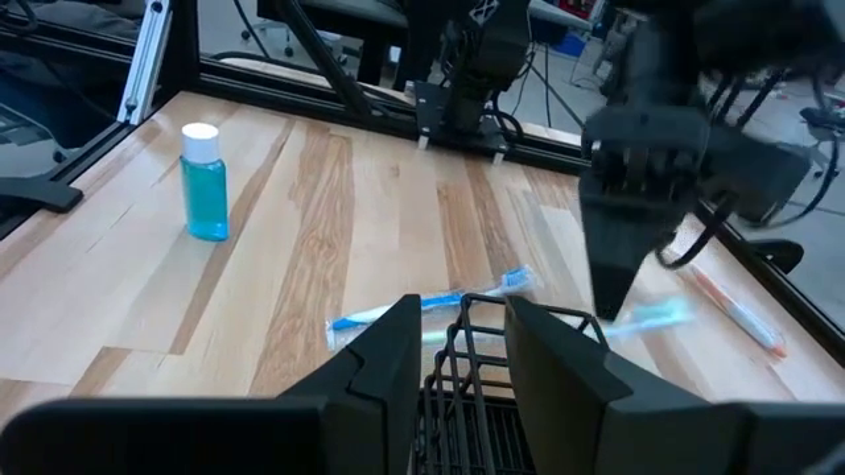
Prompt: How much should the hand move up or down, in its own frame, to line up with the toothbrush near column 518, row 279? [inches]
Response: Down: 4.3 in.

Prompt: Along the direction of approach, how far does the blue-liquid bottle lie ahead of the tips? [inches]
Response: 7.9 in.

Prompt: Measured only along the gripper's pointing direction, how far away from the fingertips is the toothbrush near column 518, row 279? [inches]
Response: 9.6 in.

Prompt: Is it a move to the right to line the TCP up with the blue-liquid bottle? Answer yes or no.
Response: No.

